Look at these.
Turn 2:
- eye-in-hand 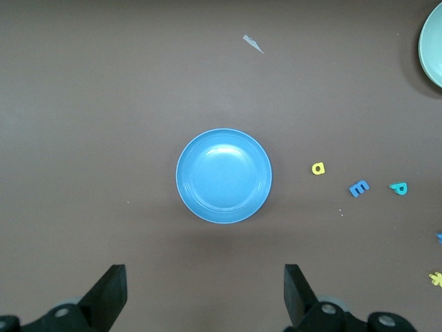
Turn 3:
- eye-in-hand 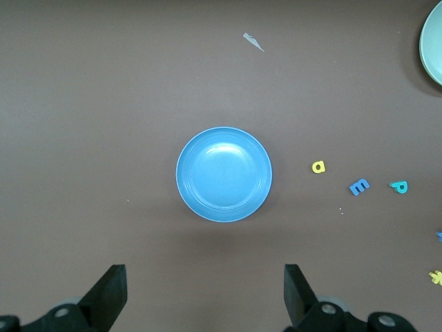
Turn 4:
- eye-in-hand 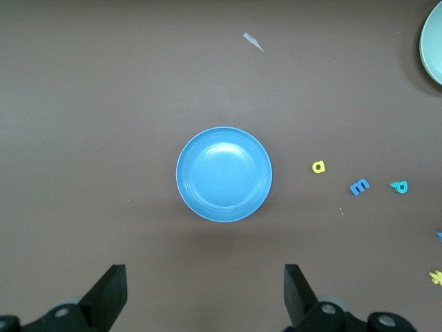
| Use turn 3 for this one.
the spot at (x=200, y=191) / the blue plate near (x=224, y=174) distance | 6.1 cm |
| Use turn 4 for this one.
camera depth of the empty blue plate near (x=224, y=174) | 56.9 cm |
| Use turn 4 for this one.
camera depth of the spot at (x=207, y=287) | 59.9 cm |
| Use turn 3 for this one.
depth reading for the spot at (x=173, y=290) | 60.3 cm |
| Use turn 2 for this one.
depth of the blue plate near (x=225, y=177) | 57.0 cm |
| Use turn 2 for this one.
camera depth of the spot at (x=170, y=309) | 60.6 cm |
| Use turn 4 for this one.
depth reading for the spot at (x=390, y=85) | 54.7 cm |
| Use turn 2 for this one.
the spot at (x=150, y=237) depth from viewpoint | 59.4 cm |
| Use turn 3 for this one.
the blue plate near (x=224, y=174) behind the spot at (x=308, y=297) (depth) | 45.5 cm |
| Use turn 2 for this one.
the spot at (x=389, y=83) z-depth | 54.9 cm |
